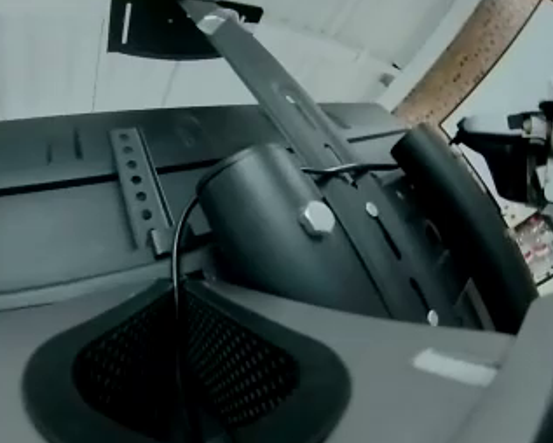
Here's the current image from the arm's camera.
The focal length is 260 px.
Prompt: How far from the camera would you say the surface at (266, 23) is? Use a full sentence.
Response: The distance from the camera to the surface at (266, 23) is 148 centimeters.

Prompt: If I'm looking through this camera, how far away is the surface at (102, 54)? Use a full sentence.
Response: The depth of the surface at (102, 54) is 108 centimeters.

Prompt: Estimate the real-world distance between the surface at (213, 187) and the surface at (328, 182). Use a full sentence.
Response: From the surface at (213, 187) to the surface at (328, 182) it is 11 centimeters.

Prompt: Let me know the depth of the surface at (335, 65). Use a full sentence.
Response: Measured from the camera, the surface at (335, 65) is 250 centimeters away.

